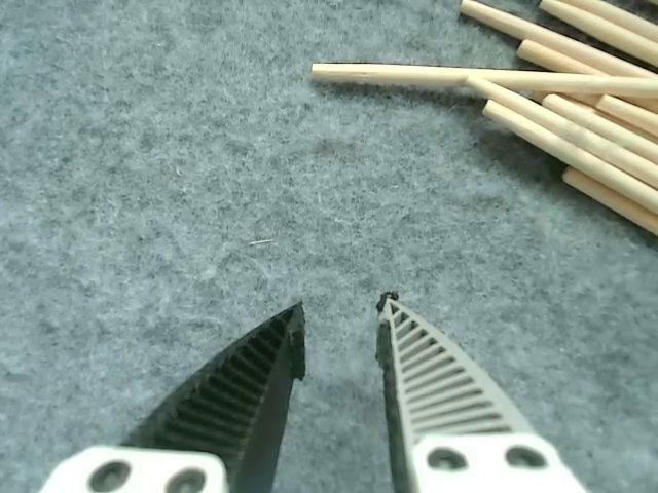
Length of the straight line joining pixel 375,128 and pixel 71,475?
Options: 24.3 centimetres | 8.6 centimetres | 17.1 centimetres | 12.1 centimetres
12.1 centimetres
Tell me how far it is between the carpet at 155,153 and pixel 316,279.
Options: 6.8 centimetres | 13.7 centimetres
6.8 centimetres
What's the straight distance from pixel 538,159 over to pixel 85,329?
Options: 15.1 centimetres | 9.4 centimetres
15.1 centimetres
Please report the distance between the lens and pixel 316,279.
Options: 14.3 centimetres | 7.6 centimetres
14.3 centimetres
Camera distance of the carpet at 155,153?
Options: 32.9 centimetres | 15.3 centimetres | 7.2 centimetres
15.3 centimetres
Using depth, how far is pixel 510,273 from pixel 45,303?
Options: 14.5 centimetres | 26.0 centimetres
14.5 centimetres
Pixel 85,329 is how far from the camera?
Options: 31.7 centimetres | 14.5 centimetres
14.5 centimetres
